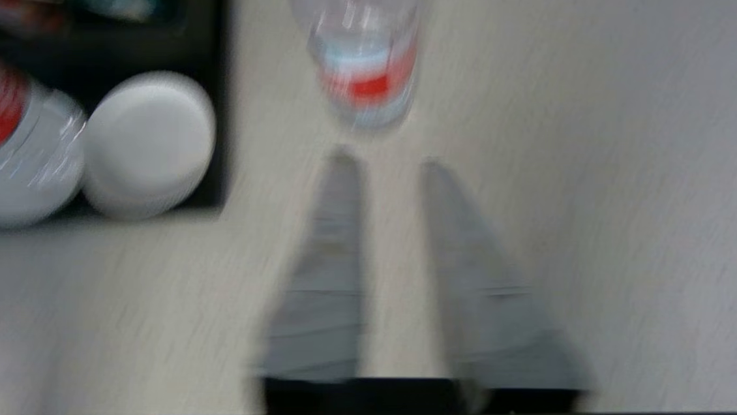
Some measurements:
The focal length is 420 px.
(1) i need the depth for point (131, 157)
(Unit: centimeters) Number only.
Solution: 30.8
(2) Could you estimate how far point (611, 207) is from the camera in centimeters? Number only.
Solution: 29.0
(3) As seen in the photo, which lies farther from the camera: point (385, 91) or point (533, 199)?
Solution: point (533, 199)
